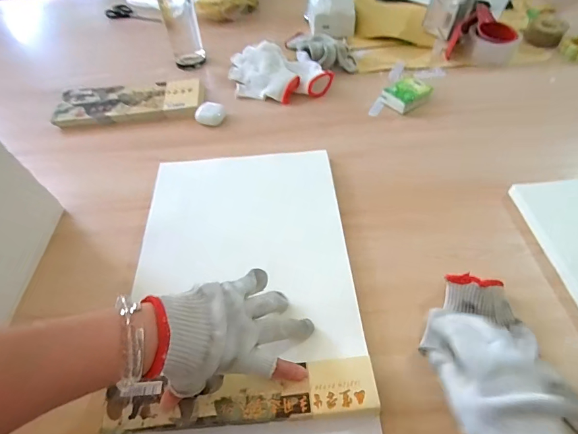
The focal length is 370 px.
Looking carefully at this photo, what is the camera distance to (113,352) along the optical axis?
0.262m

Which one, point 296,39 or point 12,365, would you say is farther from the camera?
point 296,39

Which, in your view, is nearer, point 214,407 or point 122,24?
point 214,407

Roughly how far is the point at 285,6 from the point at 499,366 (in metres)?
0.970

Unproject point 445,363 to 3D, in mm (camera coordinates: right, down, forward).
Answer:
(140, 131, 336)

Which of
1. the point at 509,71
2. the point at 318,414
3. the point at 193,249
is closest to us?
the point at 318,414

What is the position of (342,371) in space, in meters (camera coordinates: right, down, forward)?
(0.053, 0.154, 0.373)

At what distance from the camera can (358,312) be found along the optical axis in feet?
1.363

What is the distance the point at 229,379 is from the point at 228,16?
0.835 metres

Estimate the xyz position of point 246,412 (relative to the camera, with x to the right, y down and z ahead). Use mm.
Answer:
(-39, 182, 349)

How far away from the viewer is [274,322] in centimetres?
36.7

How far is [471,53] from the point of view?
762 millimetres

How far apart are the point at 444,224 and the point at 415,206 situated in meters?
0.048

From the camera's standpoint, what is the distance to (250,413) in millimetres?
348

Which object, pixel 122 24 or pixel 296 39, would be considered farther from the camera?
pixel 122 24

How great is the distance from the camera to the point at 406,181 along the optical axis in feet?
1.893

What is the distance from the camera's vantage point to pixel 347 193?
557 millimetres

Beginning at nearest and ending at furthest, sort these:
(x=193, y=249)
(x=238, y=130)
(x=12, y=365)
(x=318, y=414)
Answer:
(x=12, y=365) < (x=318, y=414) < (x=193, y=249) < (x=238, y=130)

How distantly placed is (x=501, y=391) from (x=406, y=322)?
0.141 m

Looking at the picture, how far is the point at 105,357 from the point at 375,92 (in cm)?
63.1

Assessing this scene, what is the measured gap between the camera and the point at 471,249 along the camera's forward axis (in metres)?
0.483

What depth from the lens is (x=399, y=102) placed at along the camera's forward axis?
65.3cm

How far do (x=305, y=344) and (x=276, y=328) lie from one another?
0.155 ft
